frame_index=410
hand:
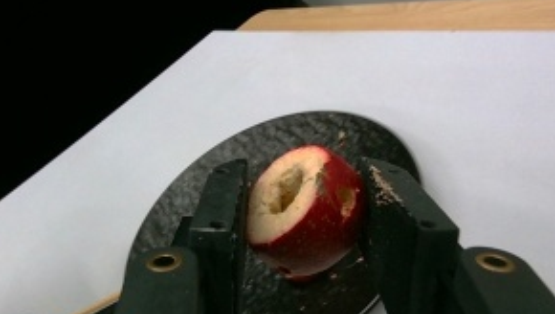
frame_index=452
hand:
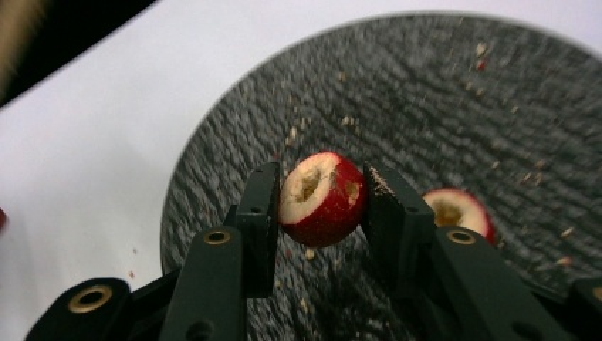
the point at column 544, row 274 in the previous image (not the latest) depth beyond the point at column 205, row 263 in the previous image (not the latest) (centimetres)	12.7
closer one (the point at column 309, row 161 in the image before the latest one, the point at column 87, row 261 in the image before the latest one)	point at column 309, row 161 in the image before the latest one
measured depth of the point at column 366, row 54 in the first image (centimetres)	40.9
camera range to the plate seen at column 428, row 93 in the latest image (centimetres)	15.9
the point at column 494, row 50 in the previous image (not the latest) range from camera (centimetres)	32.8
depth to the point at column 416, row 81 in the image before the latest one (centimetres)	34.4
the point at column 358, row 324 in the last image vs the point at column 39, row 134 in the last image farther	point at column 39, row 134 in the last image
